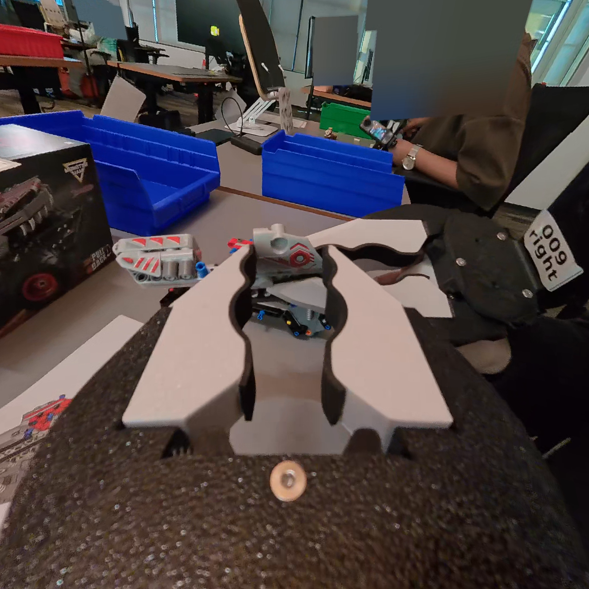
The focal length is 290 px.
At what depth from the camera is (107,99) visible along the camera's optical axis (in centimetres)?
270.2

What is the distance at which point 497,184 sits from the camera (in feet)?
2.548

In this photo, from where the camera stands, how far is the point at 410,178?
866 millimetres

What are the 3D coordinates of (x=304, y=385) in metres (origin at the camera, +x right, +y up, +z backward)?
(0.009, -0.083, -0.281)

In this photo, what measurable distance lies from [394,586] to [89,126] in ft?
2.435

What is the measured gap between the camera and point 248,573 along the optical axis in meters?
0.043

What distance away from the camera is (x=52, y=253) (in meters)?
0.285

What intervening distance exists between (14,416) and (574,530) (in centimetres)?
36.1

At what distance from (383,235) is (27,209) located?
29.9 cm

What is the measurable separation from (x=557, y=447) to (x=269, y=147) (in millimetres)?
628

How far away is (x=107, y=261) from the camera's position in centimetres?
36.3

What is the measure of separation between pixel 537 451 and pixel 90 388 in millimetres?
97

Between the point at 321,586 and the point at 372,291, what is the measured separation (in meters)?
0.077

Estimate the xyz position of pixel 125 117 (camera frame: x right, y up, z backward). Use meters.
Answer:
(-1.717, 1.814, -2.855)

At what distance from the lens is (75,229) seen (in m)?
0.302

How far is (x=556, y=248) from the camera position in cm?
16.1

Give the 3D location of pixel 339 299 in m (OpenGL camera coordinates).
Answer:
(0.015, -0.001, -0.102)

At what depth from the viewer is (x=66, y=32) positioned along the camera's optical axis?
12.277 ft
